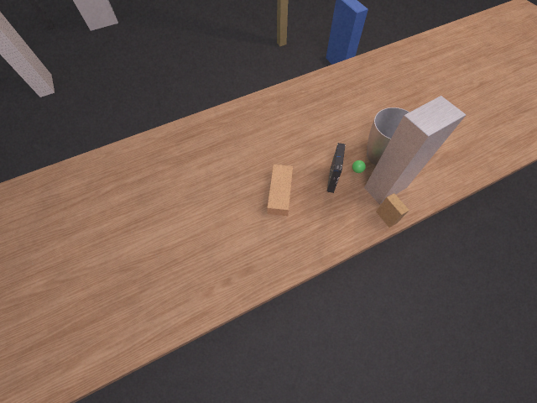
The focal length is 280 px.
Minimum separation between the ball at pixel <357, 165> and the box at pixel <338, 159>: 34mm
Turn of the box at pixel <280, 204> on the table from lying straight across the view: 83 degrees
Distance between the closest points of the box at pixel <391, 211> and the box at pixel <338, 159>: 104mm
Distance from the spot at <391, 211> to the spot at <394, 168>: 95mm
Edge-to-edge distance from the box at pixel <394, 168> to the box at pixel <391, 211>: 10mm
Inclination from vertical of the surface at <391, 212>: 0 degrees
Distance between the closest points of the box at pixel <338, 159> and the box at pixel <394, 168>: 69mm
